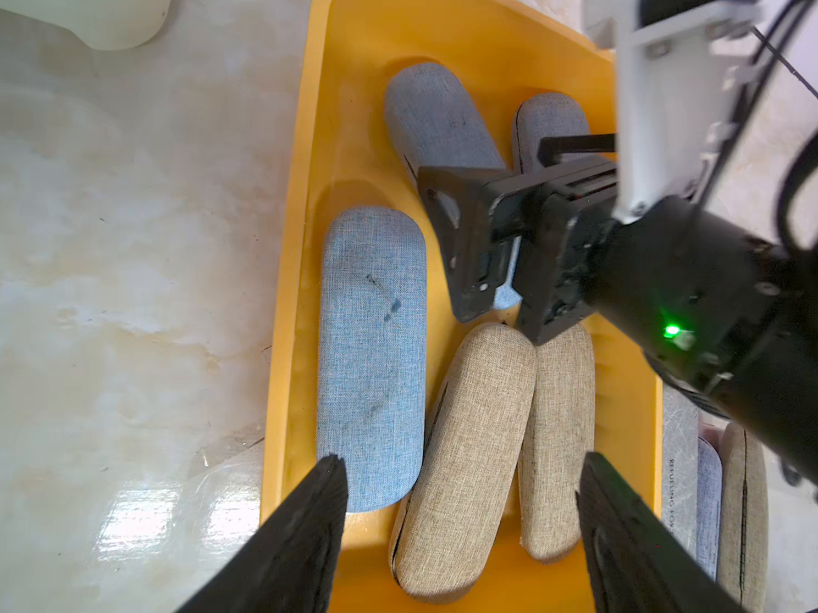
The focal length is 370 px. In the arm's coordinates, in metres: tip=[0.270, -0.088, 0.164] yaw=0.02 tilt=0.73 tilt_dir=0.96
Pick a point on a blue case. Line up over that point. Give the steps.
Blue case: at (371, 353)
Where the gripper would land: (356, 395)
Offset right in the picture ≈ 0.007 m
Offset up in the picture ≈ 0.021 m
Picture right, in the arm's axes = (cos(yaw), sin(yaw)) = (cos(0.02), sin(0.02)) = (1.000, 0.020)
Picture up, in the arm's axes = (-sin(yaw), cos(yaw)) = (-0.020, 1.000)
Move = offset right × picture right + offset up × picture up = 0.007 × (1.000, 0.020) + 0.021 × (-0.020, 1.000) = (0.007, 0.021) m
New position = tip + move = (0.270, -0.088) + (0.007, 0.021) = (0.277, -0.067) m
Distance to move = √(0.007² + 0.021²) = 0.022 m
Already lined up (within 0.02 m)? 0.022 ≥ 0.02, so no
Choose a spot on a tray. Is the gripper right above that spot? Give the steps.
Tray: at (292, 295)
Where the gripper would land: (356, 395)
Offset right in the picture ≈ -0.035 m
Offset up in the picture ≈ 0.048 m
Picture right, in the arm's axes = (cos(yaw), sin(yaw)) = (cos(0.02), sin(0.02)) = (1.000, 0.020)
Picture up, in the arm's axes = (-sin(yaw), cos(yaw)) = (-0.020, 1.000)
Move = offset right × picture right + offset up × picture up = -0.035 × (1.000, 0.020) + 0.048 × (-0.020, 1.000) = (-0.036, 0.047) m
New position = tip + move = (0.270, -0.088) + (-0.036, 0.047) = (0.234, -0.041) m
Distance to move = √((-0.036)² + 0.047²) = 0.059 m
Lined up (within 0.02 m)? 0.059 ≥ 0.02, so no
